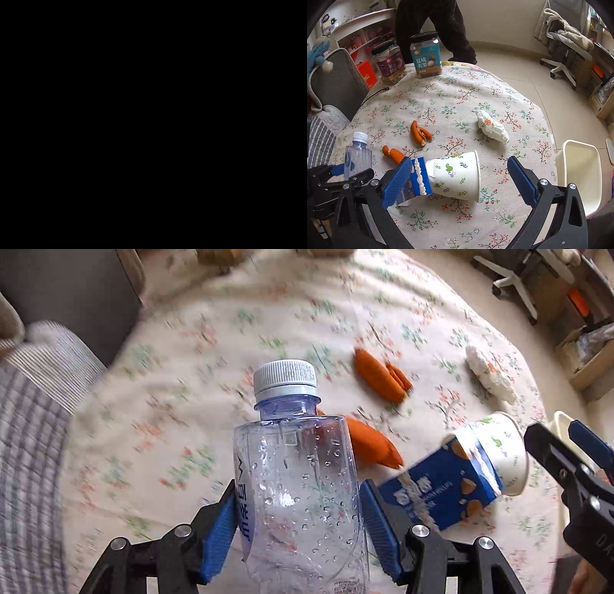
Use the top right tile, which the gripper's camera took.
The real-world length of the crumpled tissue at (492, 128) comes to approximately eight centimetres.
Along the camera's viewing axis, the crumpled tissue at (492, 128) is twenty-two centimetres out.
